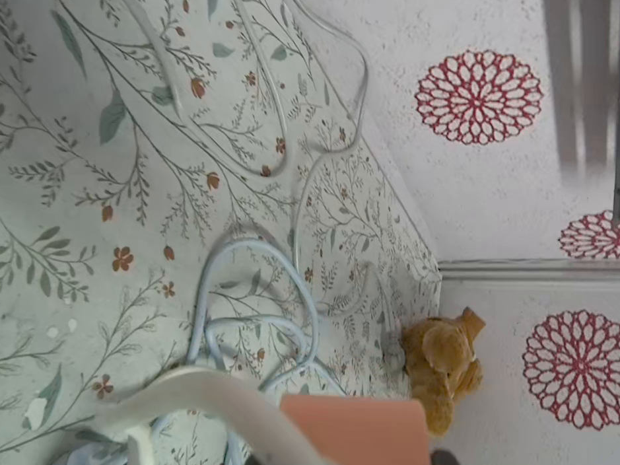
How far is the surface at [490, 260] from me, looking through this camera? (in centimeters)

94.4 cm.

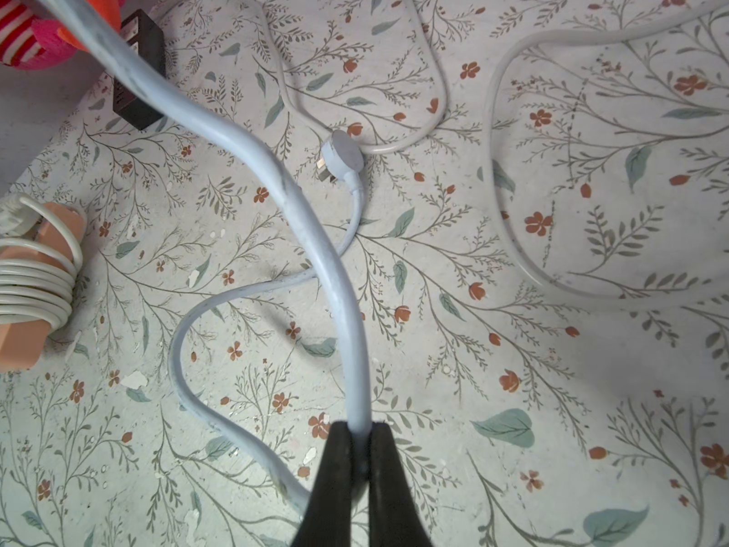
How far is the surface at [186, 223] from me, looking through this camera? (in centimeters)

31.1 cm.

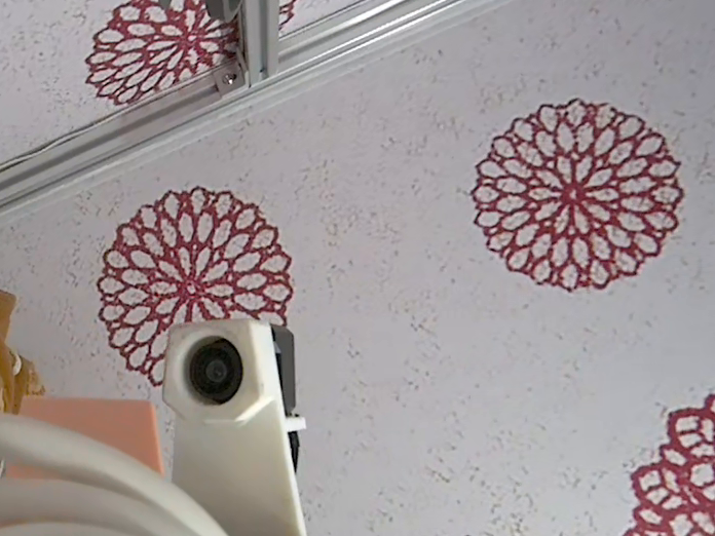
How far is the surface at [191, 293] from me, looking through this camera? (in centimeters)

73.6 cm.

